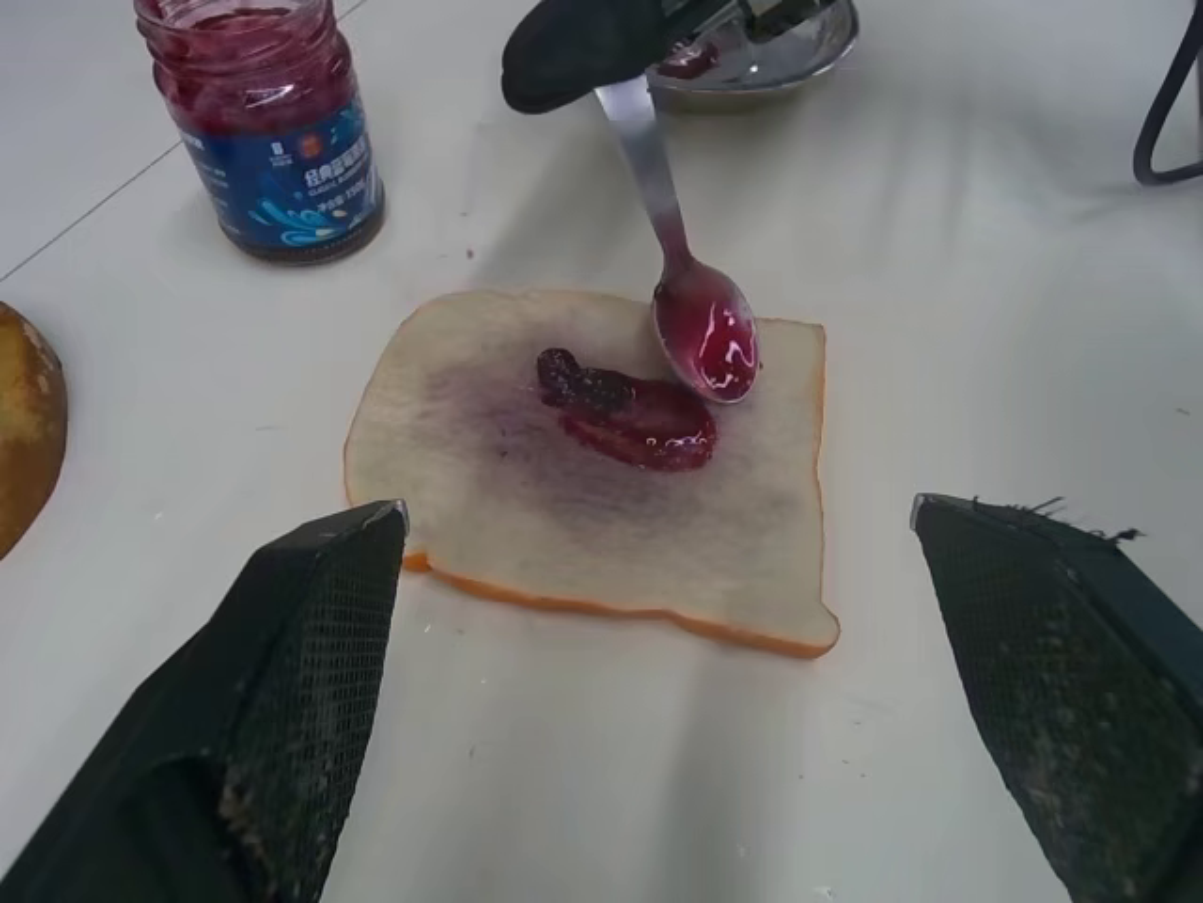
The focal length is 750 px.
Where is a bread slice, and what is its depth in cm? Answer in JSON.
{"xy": [602, 461], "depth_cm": 20.5}
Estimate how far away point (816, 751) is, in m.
0.174
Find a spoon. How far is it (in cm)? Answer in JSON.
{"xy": [681, 245], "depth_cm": 19.6}
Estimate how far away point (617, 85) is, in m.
0.176
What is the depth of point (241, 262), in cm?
26.5
